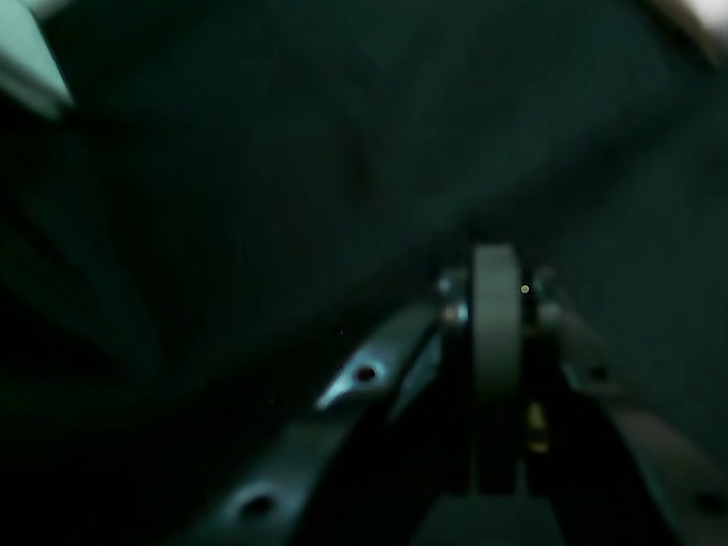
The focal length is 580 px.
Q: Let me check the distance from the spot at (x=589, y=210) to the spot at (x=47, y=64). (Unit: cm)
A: 34.9cm
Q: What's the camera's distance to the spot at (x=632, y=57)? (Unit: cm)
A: 22.2cm
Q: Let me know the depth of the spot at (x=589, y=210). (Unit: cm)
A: 21.1cm
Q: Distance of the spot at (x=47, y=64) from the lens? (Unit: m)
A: 0.408m
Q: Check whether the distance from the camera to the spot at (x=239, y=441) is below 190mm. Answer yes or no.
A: No
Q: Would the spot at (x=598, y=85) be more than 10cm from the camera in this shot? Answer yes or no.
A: Yes
